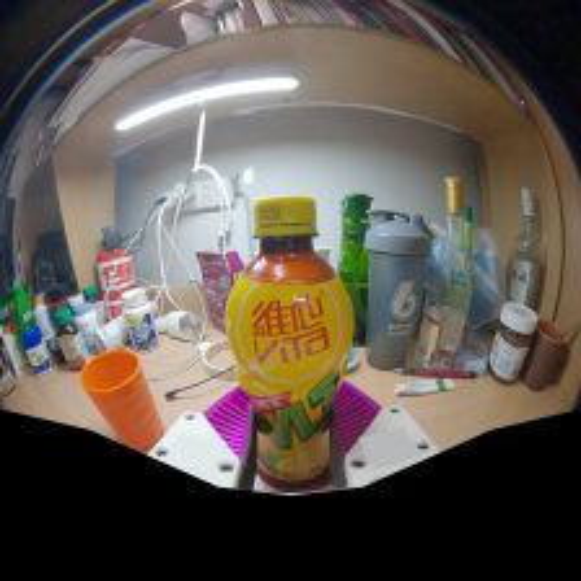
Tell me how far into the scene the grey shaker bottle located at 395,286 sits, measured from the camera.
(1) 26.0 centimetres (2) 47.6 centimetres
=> 1
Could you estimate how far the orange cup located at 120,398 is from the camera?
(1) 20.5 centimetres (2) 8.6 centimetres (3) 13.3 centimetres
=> 3
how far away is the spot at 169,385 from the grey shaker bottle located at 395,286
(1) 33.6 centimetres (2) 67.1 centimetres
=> 1
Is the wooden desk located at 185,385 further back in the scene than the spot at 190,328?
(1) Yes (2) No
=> 2
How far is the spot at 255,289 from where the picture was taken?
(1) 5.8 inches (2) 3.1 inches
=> 2
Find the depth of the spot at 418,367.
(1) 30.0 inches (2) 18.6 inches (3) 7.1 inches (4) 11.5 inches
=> 4
